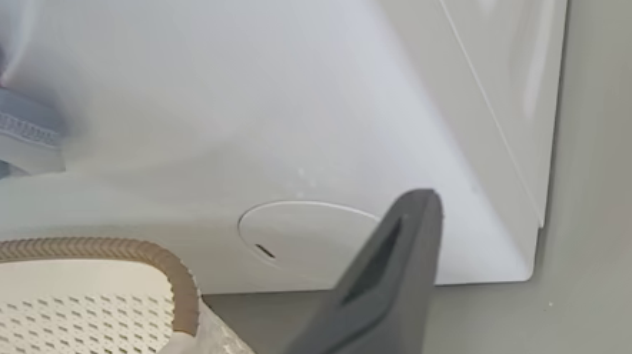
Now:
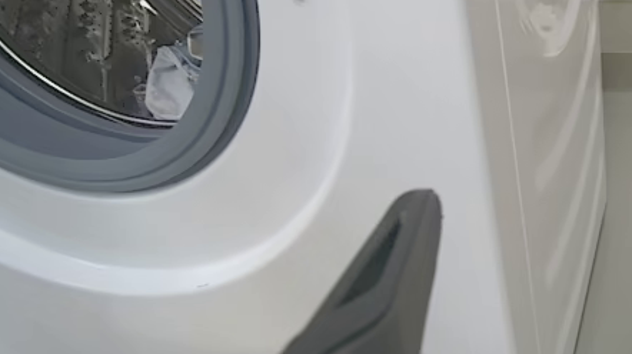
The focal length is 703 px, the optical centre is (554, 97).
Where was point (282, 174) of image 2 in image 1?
out of view
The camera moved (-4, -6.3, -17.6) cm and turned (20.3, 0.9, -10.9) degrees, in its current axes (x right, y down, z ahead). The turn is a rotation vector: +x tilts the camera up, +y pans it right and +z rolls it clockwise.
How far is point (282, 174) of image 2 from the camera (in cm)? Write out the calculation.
In image 1: out of view, so can't triangulate
Depth ~ 43.8 cm
